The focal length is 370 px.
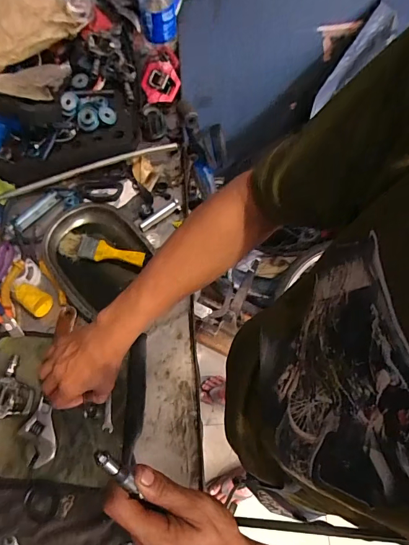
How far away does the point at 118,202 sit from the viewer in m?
0.663

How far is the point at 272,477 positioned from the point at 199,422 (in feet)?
0.437

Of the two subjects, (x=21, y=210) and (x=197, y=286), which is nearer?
(x=197, y=286)

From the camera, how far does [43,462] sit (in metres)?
0.445

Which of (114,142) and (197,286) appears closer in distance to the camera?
(197,286)

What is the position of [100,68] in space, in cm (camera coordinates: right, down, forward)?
(-19.0, -32.5, 71.1)

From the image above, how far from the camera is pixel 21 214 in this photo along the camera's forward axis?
2.110 ft

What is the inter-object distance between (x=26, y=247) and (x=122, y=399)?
0.332m

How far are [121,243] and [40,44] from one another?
0.354 m

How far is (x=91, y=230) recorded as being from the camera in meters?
0.630

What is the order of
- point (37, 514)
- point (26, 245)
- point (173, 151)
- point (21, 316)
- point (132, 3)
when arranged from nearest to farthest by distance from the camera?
point (37, 514)
point (21, 316)
point (26, 245)
point (173, 151)
point (132, 3)

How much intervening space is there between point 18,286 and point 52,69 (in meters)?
0.357

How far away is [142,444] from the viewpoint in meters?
0.467

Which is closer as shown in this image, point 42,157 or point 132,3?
point 42,157

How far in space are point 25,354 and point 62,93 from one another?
434 mm

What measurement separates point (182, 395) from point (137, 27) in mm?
676

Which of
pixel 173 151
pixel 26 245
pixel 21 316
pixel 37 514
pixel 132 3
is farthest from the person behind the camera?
pixel 132 3

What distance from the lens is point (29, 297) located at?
552 millimetres

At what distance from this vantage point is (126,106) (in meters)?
0.696

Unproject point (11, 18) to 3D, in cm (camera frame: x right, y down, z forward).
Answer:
(-31.4, -37.6, 65.5)

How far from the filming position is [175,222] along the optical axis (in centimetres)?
66.0

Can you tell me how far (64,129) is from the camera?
2.155ft

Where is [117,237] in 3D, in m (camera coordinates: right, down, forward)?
(-0.153, -0.043, 0.627)
